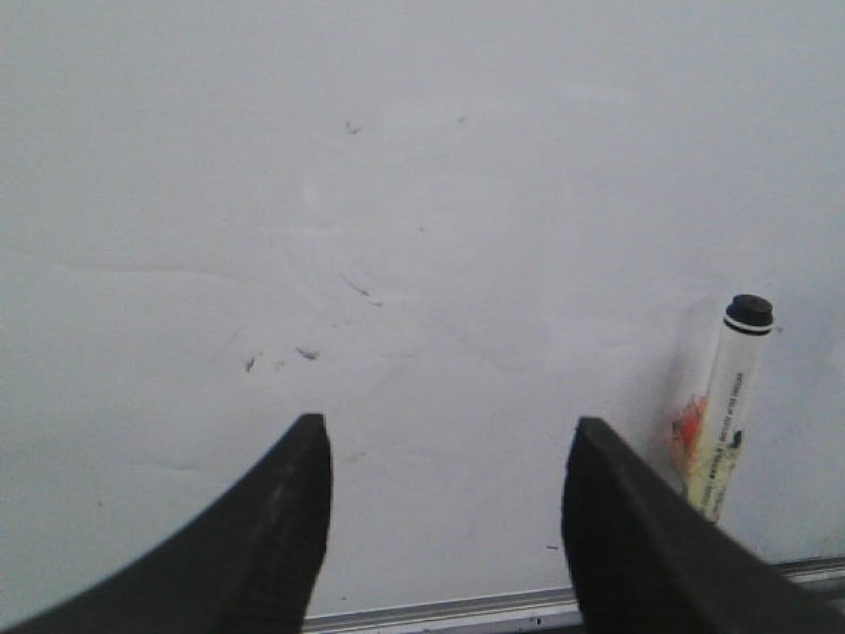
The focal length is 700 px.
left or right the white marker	right
